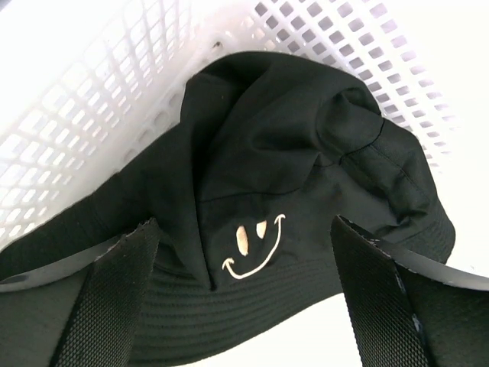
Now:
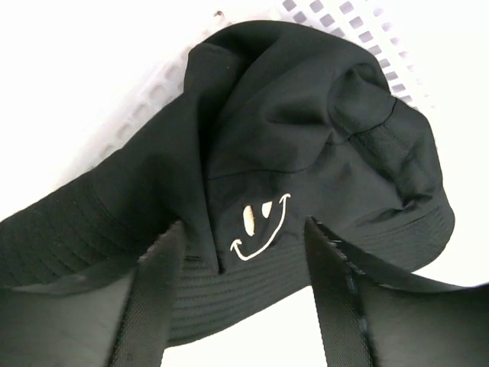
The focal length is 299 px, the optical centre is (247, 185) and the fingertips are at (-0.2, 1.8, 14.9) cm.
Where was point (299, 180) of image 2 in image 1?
[291, 201]
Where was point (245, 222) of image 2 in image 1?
[238, 242]
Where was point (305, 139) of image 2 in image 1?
[293, 163]
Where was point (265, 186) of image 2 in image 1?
[256, 208]
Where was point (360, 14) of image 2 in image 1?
[350, 42]
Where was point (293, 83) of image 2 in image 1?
[282, 111]
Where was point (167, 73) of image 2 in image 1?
[170, 100]
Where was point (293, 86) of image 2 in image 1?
[281, 113]
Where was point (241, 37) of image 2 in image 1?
[235, 67]
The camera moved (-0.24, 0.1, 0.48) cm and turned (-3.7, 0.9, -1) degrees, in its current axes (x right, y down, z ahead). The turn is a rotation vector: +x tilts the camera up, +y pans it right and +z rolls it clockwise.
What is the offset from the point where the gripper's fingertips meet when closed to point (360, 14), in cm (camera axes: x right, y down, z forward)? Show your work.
Match in image 1: (350, 42)
Lens distortion: small
With the camera's turn undone = (350, 42) rotated by (3.7, -0.9, 1) degrees = (351, 20)
Shift in x = 351 - 360 = -9 px, too small to triangulate
Depth by eye ≈ 15.9 cm
Right of the camera = (x - centre x) * depth / focal length = (360 - 247) * 15.9 / 299 = 6.0 cm
Down from the camera = (y - centre y) * depth / focal length = (14 - 185) * 15.9 / 299 = -9.1 cm
From the fingertips = (right, down, depth) - fingertips = (6.0, -9.1, 15.9) - (-0.2, 1.8, 14.9) = (6.2, -10.9, 1.0) cm
Would the fingertips close on that exact spot? no
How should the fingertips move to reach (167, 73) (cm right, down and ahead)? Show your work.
Match in image 1: (170, 100)
Lens distortion: small
With the camera's turn undone = (170, 100) rotated by (3.7, -0.9, 1) degrees = (165, 77)
Shift in y = 77 - 73 = 4 px, too small to triangulate
Depth by eye ≈ 18.1 cm
Right of the camera = (x - centre x) * depth / focal length = (167 - 247) * 18.1 / 299 = -4.8 cm
Down from the camera = (y - centre y) * depth / focal length = (73 - 185) * 18.1 / 299 = -6.8 cm
From the fingertips = (right, down, depth) - fingertips = (-4.8, -6.8, 18.1) - (-0.2, 1.8, 14.9) = (-4.6, -8.6, 3.2) cm
Would the fingertips close on that exact spot? no
